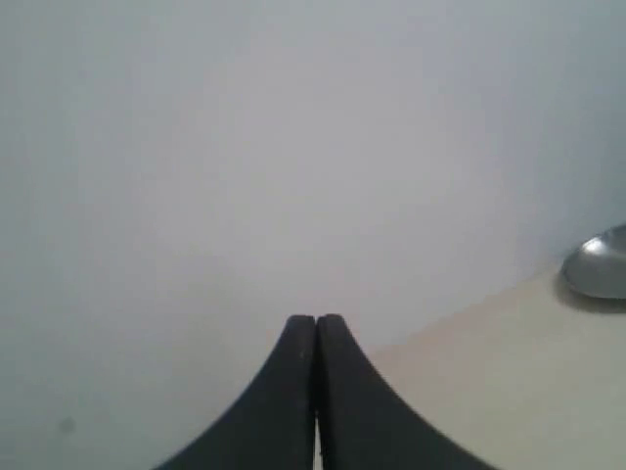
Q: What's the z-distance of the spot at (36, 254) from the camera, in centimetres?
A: 54.1 centimetres
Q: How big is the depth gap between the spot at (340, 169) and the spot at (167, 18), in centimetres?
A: 9.2 centimetres
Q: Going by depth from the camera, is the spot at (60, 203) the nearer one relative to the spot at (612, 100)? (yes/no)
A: yes
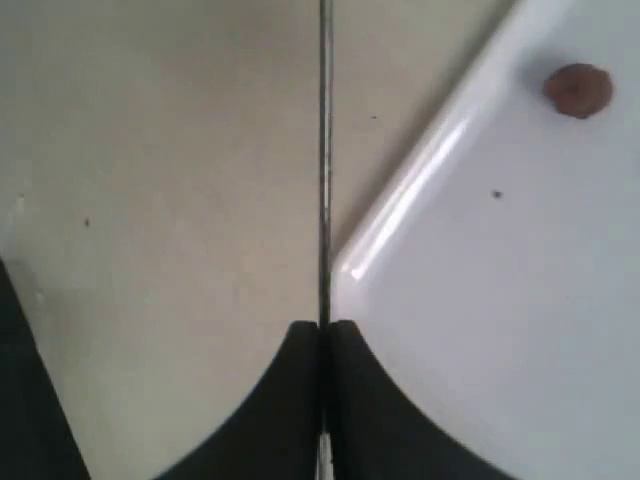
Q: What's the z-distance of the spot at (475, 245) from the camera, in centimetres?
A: 22.8 centimetres
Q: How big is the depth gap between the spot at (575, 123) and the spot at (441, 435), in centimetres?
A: 14.4 centimetres
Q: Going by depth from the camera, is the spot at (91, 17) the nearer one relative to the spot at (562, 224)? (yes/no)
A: no
